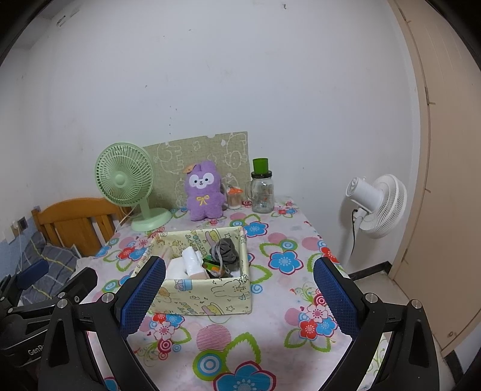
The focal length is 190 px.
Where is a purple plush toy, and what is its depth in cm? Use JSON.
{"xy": [205, 192], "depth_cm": 62.9}
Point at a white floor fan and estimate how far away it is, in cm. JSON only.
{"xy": [376, 204], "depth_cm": 60.2}
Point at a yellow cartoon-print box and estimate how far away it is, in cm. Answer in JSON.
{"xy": [210, 296], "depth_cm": 26.0}
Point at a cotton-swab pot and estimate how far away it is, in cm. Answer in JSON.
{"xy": [234, 198], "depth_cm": 68.3}
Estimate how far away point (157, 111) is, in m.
0.61
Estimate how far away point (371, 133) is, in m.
0.68
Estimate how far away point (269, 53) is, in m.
0.54
